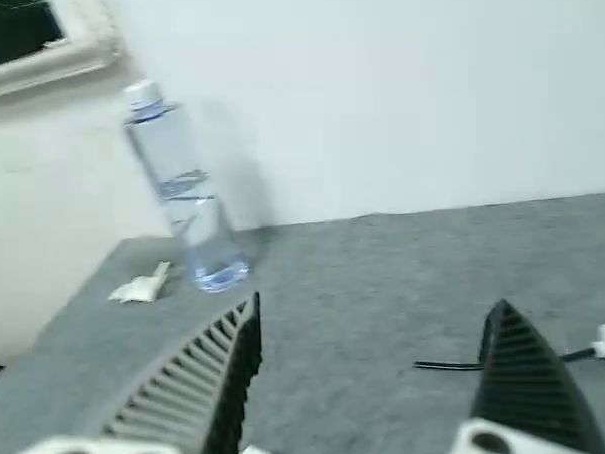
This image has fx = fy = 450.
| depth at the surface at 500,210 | 51.0 cm. |
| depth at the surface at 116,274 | 61.0 cm. |
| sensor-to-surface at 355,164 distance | 56.6 cm. |
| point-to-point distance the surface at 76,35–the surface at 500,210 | 51.7 cm. |
